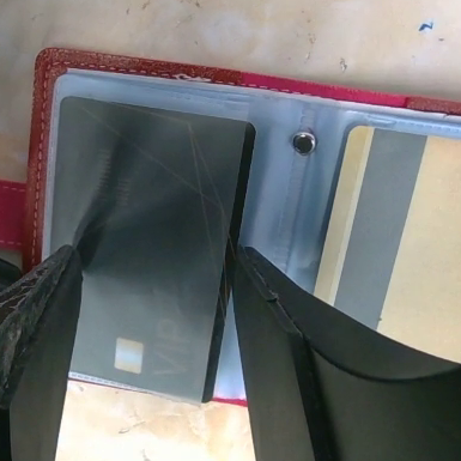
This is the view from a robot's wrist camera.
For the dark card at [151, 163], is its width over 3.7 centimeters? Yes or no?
yes

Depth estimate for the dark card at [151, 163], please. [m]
about 0.149 meters

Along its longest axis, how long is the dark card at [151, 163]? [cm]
about 8.7 centimeters

